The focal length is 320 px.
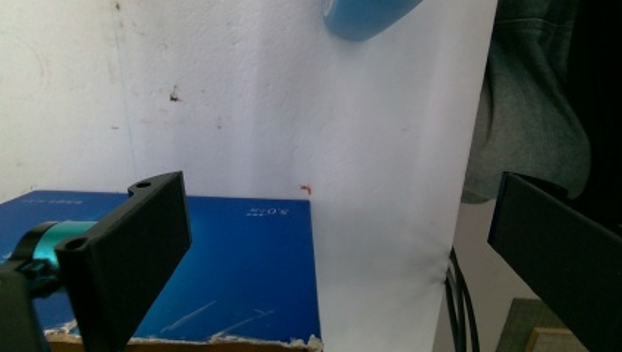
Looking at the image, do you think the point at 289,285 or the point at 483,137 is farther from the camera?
the point at 483,137

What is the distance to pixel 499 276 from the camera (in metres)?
1.218

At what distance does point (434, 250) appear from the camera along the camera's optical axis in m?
0.313

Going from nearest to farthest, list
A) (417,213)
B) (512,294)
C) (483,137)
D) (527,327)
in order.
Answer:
1. (417,213)
2. (483,137)
3. (512,294)
4. (527,327)

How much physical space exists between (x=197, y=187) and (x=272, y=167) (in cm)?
6.9

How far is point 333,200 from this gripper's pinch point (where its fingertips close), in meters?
0.180

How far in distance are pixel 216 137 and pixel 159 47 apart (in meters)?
0.081

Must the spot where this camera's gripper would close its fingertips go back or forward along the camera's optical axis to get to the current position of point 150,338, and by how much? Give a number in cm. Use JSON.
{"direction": "forward", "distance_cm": 2.4}

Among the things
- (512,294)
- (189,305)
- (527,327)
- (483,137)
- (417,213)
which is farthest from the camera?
(527,327)

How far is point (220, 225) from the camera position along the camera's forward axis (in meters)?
0.238

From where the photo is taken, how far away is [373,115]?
271mm

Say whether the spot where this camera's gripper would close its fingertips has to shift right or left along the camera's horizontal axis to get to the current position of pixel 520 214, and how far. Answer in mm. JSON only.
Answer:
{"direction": "right", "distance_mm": 48}

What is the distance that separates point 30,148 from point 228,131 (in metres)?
0.170

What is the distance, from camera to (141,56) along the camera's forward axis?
0.822 ft

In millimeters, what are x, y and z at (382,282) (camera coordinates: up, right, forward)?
(-107, 72, 321)

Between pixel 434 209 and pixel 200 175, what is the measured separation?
8.58 inches

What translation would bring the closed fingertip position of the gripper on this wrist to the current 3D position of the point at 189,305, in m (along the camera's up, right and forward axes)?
(-0.057, -0.070, 0.044)

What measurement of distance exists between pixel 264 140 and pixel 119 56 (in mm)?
131

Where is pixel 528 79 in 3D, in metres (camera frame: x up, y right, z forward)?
(0.105, 0.237, 0.344)

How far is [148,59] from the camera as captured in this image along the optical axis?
0.825 ft

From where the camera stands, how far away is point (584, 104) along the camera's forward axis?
0.317m

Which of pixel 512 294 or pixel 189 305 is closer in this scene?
pixel 189 305

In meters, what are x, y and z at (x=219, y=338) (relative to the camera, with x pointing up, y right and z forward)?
(-0.071, -0.040, 0.139)

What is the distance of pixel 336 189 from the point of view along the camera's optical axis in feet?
0.952

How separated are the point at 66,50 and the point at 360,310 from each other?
350 mm

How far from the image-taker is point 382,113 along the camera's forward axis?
271 millimetres

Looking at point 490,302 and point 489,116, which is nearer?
point 489,116
